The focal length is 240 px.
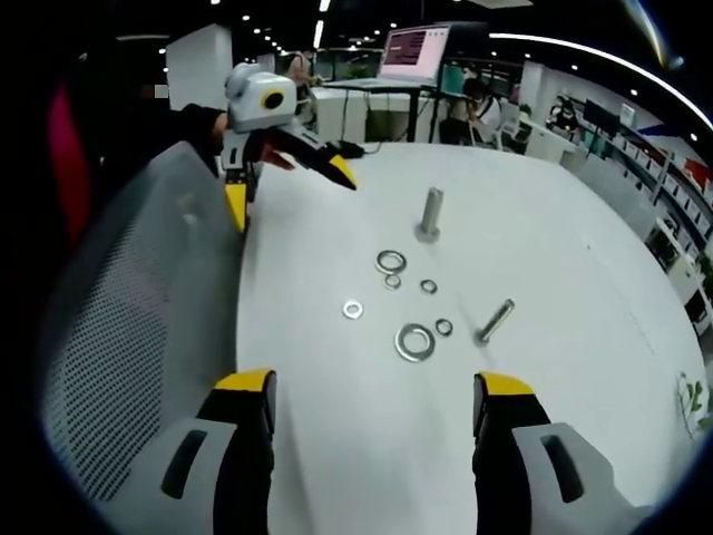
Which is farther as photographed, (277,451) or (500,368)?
(500,368)

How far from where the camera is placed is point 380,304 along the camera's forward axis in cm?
22.5

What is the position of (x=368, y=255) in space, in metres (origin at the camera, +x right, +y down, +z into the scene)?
(0.004, -0.019, 0.270)

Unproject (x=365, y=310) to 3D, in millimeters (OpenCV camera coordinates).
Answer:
(1, 36, 221)

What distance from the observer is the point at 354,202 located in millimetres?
348

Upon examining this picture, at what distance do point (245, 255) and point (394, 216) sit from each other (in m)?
0.207

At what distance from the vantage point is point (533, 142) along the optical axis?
7.856 feet

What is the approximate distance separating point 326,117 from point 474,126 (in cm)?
133.8

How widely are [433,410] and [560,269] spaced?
0.292 metres

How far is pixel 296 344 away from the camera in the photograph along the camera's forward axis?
19.4 cm

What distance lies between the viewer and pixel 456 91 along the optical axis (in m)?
1.341

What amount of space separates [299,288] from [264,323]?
0.052 metres

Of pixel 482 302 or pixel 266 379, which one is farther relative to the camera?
pixel 482 302

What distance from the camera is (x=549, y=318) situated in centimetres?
21.3

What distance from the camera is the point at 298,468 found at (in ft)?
0.404

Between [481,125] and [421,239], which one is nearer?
[421,239]

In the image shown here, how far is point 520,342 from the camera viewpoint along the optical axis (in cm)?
19.5

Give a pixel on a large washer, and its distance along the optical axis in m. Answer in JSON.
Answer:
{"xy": [413, 342], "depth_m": 0.197}
